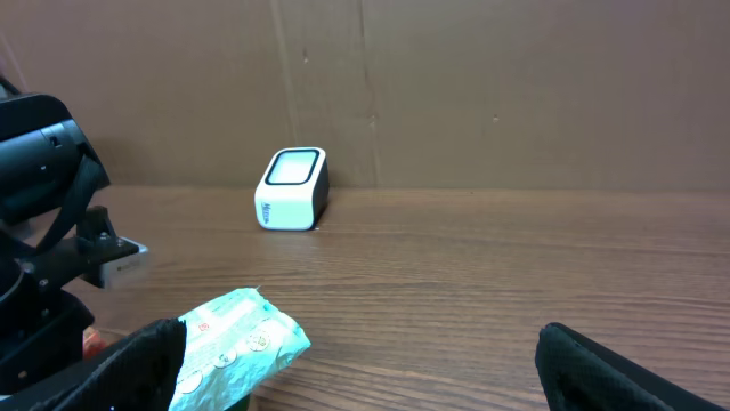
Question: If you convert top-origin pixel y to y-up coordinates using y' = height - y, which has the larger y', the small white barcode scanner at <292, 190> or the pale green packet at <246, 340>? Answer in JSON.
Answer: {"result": "the small white barcode scanner"}

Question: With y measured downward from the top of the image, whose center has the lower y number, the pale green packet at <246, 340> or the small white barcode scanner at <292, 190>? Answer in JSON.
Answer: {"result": "the small white barcode scanner"}

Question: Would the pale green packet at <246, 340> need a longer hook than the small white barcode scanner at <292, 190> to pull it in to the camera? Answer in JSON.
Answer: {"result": "no"}

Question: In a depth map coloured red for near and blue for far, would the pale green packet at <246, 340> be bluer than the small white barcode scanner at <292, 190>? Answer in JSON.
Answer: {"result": "no"}

